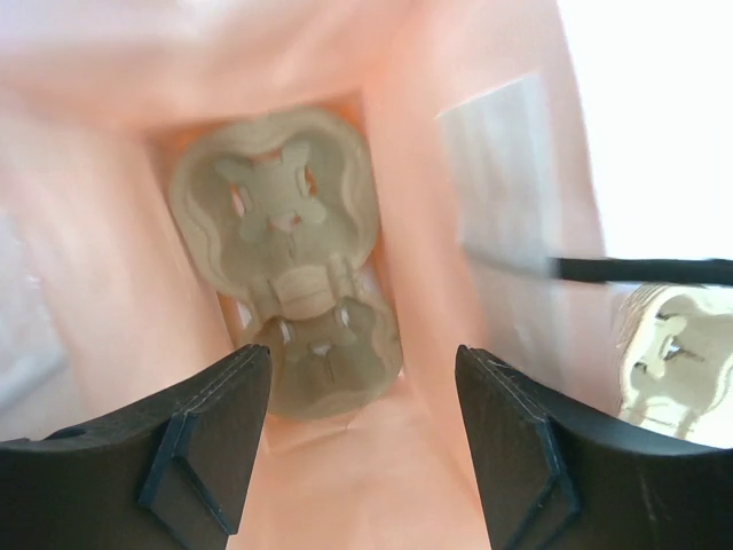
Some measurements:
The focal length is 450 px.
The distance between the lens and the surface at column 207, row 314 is 25.3 cm.
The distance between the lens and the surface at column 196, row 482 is 8.3 cm.
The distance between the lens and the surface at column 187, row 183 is 22.8 cm.
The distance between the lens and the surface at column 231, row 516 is 10.5 cm.
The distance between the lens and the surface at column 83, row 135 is 16.8 cm.
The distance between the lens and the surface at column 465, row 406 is 13.3 cm.
